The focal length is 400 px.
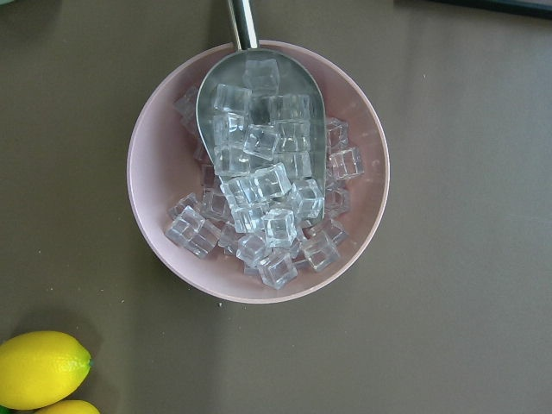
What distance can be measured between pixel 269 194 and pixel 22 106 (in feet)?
0.91

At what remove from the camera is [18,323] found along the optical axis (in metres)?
0.40

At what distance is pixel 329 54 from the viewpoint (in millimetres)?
392

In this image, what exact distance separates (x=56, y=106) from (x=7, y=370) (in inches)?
9.77

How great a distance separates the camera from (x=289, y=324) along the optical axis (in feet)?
1.31

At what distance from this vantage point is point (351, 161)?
0.34 metres

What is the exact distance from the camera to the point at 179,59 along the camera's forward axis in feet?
1.30

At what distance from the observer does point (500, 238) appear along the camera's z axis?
1.294 feet

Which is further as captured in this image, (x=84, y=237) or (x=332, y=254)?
(x=84, y=237)

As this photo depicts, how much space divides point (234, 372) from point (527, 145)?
368 mm

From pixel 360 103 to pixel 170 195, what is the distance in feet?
0.58

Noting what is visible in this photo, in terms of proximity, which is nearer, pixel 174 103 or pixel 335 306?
pixel 174 103

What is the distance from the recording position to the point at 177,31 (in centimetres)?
39.4

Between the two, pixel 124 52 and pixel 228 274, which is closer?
pixel 228 274

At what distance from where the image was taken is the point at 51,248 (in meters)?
0.40

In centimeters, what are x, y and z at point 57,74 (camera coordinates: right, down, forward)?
(-21.9, -13.1, 39.6)

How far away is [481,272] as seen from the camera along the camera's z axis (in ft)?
1.30

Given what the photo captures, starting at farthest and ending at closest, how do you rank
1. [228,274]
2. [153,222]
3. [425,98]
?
[425,98], [228,274], [153,222]

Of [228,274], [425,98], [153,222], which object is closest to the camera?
[153,222]

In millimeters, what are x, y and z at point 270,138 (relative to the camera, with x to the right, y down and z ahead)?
(-5, -52, 306)

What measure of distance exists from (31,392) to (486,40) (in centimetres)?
53.2

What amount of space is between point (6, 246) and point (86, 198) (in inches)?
3.75

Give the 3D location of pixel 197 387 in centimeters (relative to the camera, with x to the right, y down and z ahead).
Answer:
(-8.0, 18.4, 40.2)
